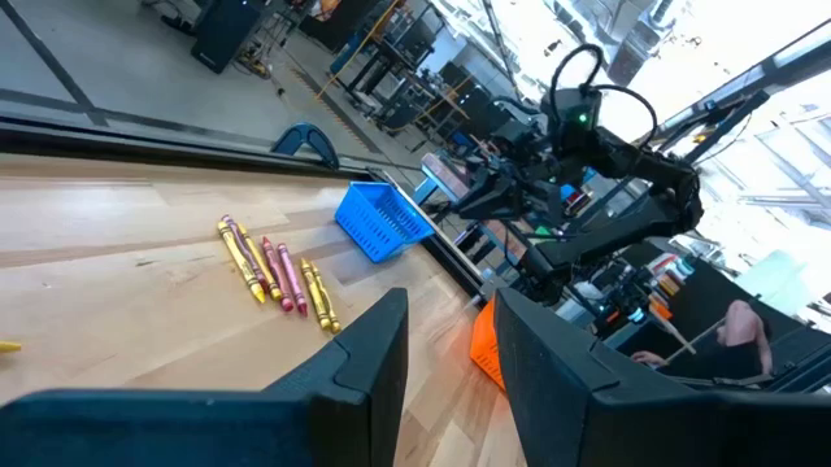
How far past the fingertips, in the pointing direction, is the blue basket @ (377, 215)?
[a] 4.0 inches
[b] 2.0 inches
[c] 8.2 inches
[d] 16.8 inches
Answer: [d] 16.8 inches
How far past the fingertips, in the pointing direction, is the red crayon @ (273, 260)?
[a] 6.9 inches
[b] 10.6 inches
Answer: [b] 10.6 inches
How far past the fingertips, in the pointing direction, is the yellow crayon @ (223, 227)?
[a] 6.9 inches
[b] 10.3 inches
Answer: [b] 10.3 inches
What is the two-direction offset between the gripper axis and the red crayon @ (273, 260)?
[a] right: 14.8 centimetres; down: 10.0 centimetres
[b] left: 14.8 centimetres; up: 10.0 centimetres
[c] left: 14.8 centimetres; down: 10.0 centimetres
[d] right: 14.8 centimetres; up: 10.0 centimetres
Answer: [c] left: 14.8 centimetres; down: 10.0 centimetres
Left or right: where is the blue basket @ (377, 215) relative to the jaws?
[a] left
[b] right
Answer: [a] left
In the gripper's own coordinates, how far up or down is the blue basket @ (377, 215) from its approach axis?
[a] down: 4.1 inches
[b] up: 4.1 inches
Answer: [a] down: 4.1 inches
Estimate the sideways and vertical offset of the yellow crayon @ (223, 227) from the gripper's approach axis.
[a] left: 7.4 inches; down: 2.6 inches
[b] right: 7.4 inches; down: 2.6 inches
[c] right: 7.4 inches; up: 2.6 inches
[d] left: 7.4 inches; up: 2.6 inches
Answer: [a] left: 7.4 inches; down: 2.6 inches
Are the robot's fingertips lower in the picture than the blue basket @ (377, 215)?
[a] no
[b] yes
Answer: [b] yes
